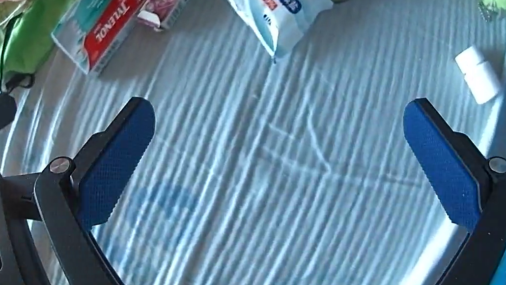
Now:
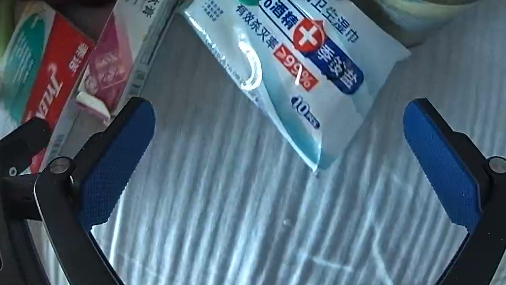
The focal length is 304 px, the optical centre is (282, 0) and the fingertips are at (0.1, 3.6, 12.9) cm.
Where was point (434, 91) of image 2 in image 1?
[347, 31]
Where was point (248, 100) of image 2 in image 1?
[240, 18]
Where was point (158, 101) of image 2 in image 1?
[188, 22]
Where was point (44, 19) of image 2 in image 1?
out of view
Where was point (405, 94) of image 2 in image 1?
[329, 29]
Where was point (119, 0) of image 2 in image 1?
out of view
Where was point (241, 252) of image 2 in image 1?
[223, 117]
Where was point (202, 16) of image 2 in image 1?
out of view
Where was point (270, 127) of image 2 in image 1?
[252, 33]
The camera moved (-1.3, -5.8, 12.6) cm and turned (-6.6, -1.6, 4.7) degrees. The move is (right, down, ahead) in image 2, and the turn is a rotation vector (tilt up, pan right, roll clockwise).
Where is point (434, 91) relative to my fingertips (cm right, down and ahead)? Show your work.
In image 1: (347, 31)
Lens distortion: too large to triangulate
Depth ≈ 14.4 cm
Right of the camera ≈ 8.1 cm
Down from the camera ≈ 4.9 cm
From the fingertips = (right, down, depth) - fingertips = (8.1, 4.9, 14.4) - (0.1, 3.6, 12.9) = (8.0, 1.3, 1.5) cm
Between the fingers? no
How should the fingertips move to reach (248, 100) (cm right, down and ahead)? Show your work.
In image 1: (240, 18)
Lens distortion: small
With the camera's turn undone = (240, 18) rotated by (6.6, 1.6, -4.7) degrees = (249, -14)
Parallax in y = -14 - 100 = -114 px
Pixels from centre = -14 - 0 = -14 px
Depth = (focal length * move down - pixels from centre * move ahead) / parallax = (304 * (-5.8) - (-14) * 12.6) / (-114) = (-1763.2 - (-176.4)) / (-114) = -1586.8 / (-114) = 13.9 cm
Right of the camera = (x - centre x) * depth / focal length = (248 - 282) * 13.9 / 304 = -1.6 cm
Down from the camera = (y - centre y) * depth / focal length = (100 - 0) * 13.9 / 304 = 4.6 cm
From the fingertips = (right, down, depth) - fingertips = (-1.6, 4.6, 13.9) - (0.1, 3.6, 12.9) = (-1.7, 1.0, 1.0) cm
Between the fingers? maybe
